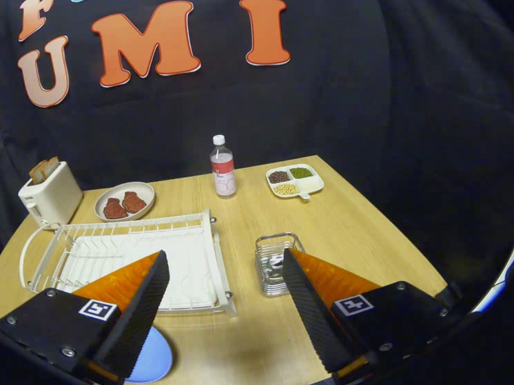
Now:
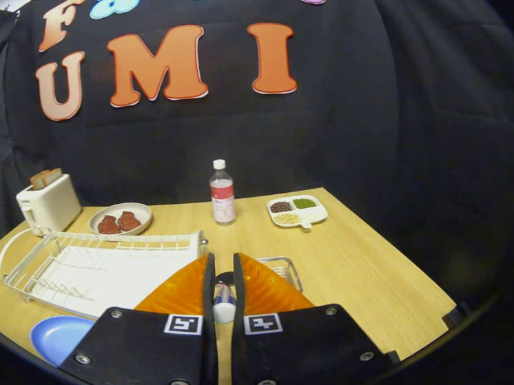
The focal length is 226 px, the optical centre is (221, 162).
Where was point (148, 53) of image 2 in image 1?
[136, 31]
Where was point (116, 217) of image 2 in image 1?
[120, 199]
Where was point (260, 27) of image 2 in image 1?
[252, 1]
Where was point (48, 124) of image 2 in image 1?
[36, 111]
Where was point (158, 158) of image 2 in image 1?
[154, 135]
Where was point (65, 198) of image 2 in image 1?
[66, 186]
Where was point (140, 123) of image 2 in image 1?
[132, 101]
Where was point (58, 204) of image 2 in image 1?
[61, 194]
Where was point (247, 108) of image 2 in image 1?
[240, 80]
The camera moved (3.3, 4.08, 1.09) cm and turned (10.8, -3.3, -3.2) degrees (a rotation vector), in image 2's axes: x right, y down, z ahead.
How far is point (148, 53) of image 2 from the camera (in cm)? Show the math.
Same point in image 1: (136, 31)
Lens distortion: too large to triangulate
Depth by eye ≈ 66.4 cm
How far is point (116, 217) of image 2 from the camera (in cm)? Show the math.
Same point in image 1: (120, 199)
Lens distortion: too large to triangulate
Depth by eye ≈ 61.9 cm
